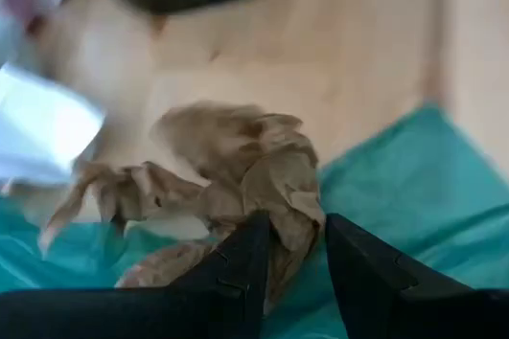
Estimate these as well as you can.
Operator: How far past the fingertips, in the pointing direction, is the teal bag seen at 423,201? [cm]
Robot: 1.1 centimetres.
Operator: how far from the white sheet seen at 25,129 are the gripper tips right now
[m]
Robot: 0.126 metres.
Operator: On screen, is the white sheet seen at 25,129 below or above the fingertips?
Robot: Above.
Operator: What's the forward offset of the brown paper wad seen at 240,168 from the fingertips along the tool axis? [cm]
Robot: 1.9 centimetres.
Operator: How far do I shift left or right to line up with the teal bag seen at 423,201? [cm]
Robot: Right by 4.8 centimetres.
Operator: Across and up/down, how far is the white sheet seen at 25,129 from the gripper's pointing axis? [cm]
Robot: Left by 11.7 centimetres / up by 2.8 centimetres.
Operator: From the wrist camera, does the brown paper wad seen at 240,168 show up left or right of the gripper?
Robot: Left.
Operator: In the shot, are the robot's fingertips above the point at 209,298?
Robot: Yes.
